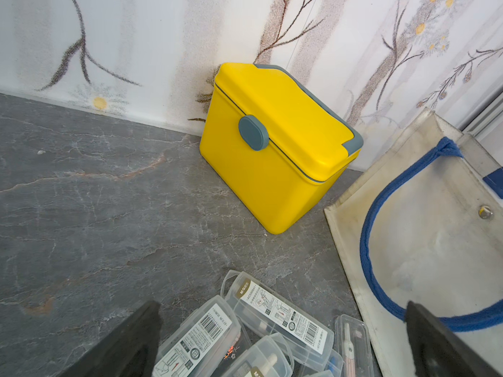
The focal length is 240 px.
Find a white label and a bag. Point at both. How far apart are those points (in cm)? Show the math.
White label: at (184, 355), depth ≈ 19.4 cm
Bag: at (454, 255), depth ≈ 24.6 cm
Offset in the image plane ≈ 25.9 cm
Depth offset = 24.6 - 19.4 = 5.2 cm
Distance = sqrt(offset in the image plane^2 + depth offset^2) = sqrt(25.9^2 + 5.2^2) = 26.4 cm
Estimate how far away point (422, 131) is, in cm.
31.8
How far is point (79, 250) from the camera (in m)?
0.243
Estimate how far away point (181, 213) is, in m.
0.321
